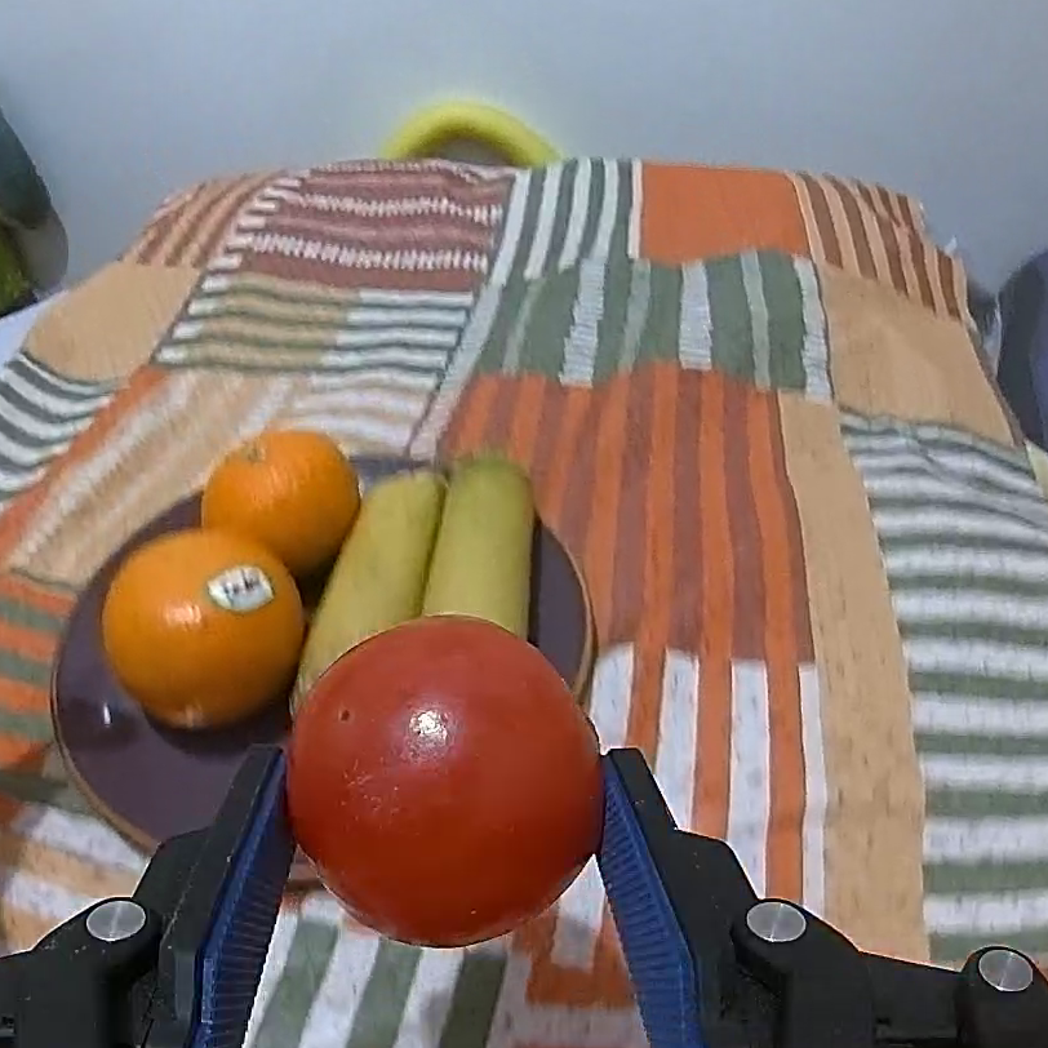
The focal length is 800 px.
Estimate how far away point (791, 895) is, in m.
0.203
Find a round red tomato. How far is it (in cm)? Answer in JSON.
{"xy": [443, 755], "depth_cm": 9.7}
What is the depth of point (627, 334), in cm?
42.1
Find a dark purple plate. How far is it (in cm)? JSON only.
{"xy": [155, 784], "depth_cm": 24.4}
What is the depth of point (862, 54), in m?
0.941
